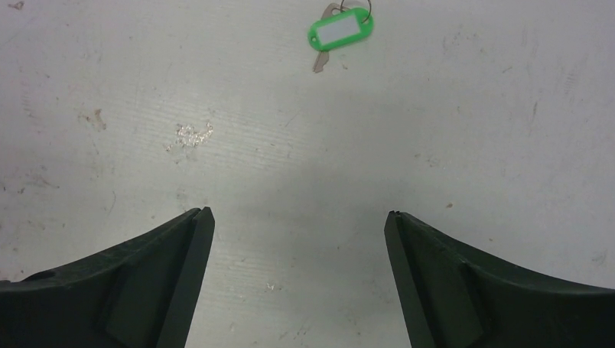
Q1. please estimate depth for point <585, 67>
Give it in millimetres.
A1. around 261 millimetres

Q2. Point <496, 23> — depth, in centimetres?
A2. around 25.5 centimetres

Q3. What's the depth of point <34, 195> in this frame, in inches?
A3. around 9.3 inches

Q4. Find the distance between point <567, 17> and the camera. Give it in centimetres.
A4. around 25.9 centimetres

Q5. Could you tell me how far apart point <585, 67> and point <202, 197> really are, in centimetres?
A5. around 31.4 centimetres

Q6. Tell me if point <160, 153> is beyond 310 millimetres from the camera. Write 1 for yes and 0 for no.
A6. 0

